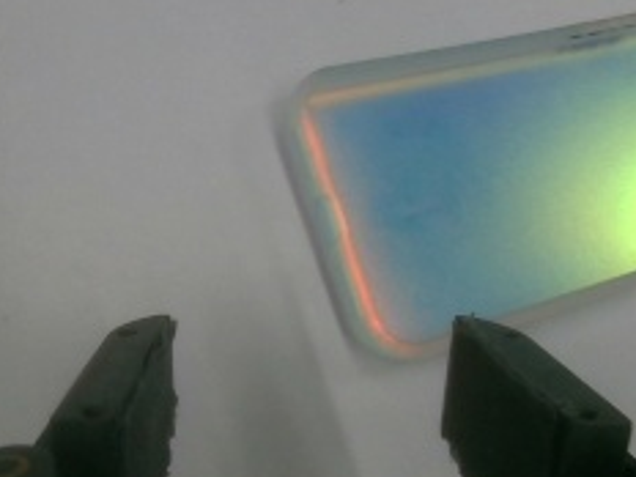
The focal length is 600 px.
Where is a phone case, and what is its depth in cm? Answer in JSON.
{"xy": [511, 163], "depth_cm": 16.2}
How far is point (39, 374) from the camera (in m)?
0.130
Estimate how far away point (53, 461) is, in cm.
6.7
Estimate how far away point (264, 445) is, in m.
0.137
